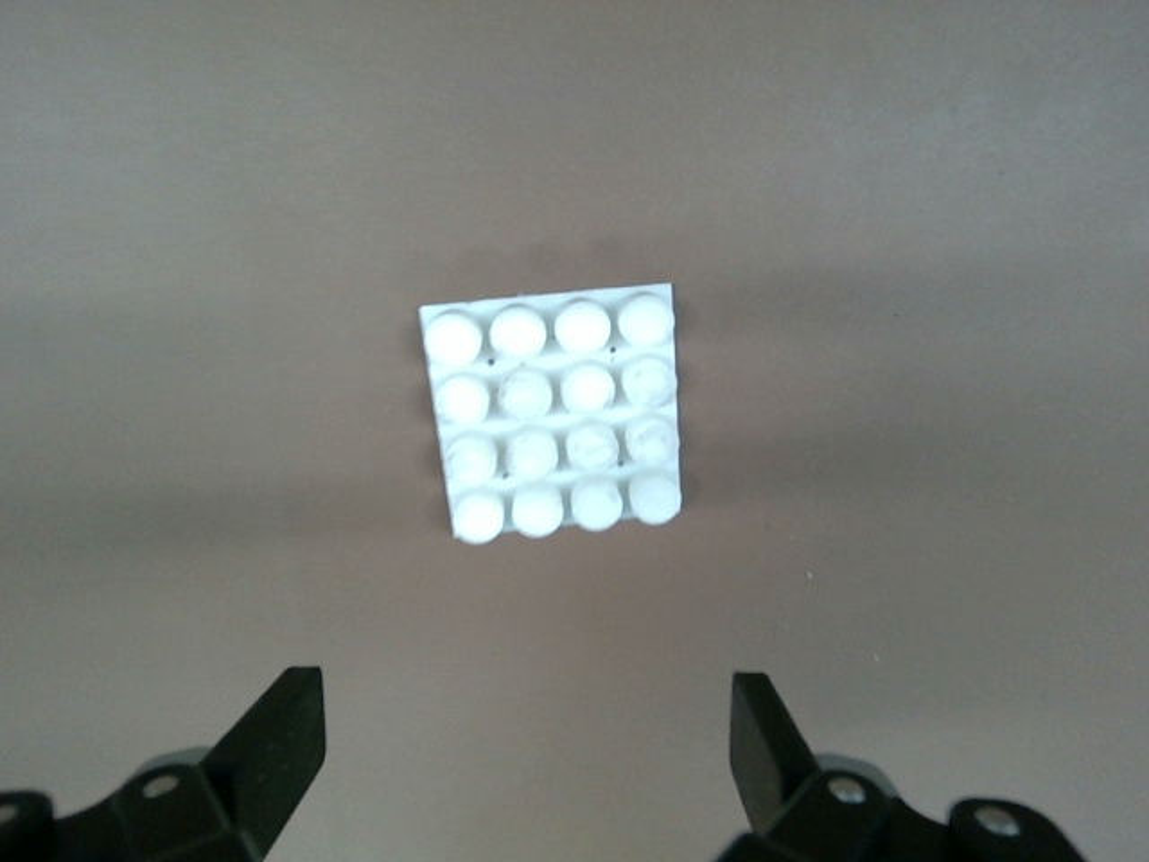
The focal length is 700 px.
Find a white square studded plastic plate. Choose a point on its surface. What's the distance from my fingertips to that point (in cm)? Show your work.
Where the fingertips would meet: at (533, 686), depth ≈ 16.4 cm
White square studded plastic plate: at (557, 385), depth ≈ 36.5 cm
Forward = object depth - fingertip depth = 36.5 - 16.4 = 20.1 cm
Right of the fingertips ≈ -0.1 cm
Down from the fingertips ≈ -8.5 cm
Distance = √(forward² + right² + down²) = √(20.1² + (-0.1)² + (-8.5)²) = 21.8 cm
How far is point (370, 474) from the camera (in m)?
0.374
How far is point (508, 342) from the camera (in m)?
0.341
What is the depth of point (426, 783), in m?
0.437
